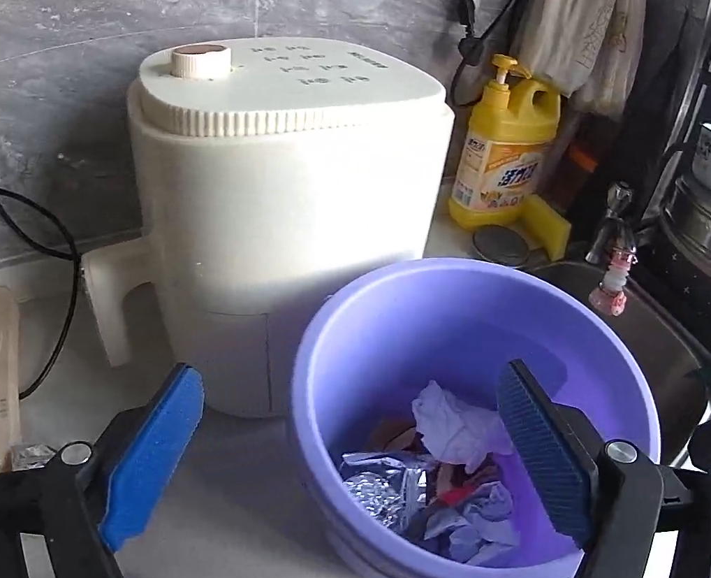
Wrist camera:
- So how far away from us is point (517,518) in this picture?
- 240 millimetres, roughly.
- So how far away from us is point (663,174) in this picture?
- 516 millimetres, roughly.
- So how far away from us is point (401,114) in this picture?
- 210 millimetres, roughly.
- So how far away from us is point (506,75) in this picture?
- 445 millimetres, roughly.
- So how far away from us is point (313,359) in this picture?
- 191 millimetres, roughly.
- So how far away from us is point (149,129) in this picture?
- 185 millimetres, roughly.
